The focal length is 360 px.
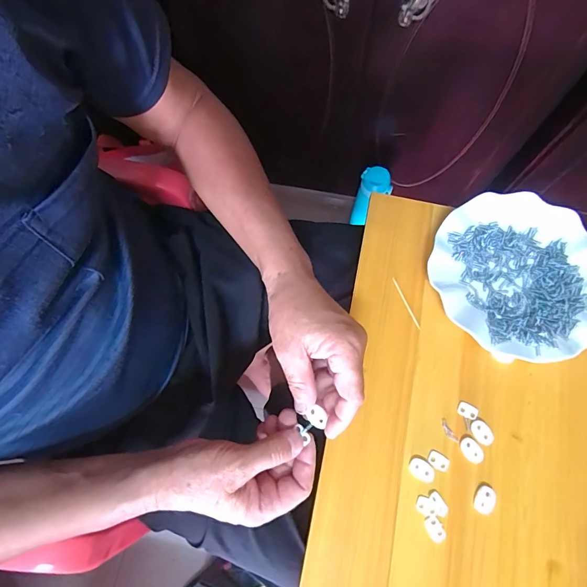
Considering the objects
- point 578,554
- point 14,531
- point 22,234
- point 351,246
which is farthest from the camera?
point 351,246

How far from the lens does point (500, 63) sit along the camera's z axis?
1.736 feet

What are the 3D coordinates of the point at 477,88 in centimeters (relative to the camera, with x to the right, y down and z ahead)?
(30.3, -33.8, 59.4)

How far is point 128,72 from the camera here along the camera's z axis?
0.274 m

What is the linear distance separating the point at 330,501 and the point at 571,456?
23.7 cm

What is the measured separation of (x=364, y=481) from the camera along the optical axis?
1.109ft

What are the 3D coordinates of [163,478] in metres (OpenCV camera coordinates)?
(-0.102, 0.145, 0.281)

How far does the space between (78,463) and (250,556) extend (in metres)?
0.211

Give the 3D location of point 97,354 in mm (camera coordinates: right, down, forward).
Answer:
(-165, 51, 302)

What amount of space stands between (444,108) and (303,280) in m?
0.558

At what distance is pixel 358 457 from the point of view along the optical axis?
0.344 meters

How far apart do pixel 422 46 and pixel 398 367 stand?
503mm

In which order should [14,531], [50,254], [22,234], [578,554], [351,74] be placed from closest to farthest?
[22,234] < [50,254] < [14,531] < [578,554] < [351,74]

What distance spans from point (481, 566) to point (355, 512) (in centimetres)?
11.5

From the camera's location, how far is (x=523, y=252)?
401 mm

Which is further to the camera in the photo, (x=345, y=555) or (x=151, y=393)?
(x=151, y=393)

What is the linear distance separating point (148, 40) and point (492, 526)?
1.657 feet

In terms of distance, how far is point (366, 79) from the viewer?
2.249 ft

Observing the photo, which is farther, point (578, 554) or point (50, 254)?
point (578, 554)

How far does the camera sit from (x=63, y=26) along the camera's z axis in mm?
210

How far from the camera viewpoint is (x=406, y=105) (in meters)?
0.704

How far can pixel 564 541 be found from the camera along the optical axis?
0.321 meters

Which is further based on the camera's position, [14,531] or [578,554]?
[578,554]
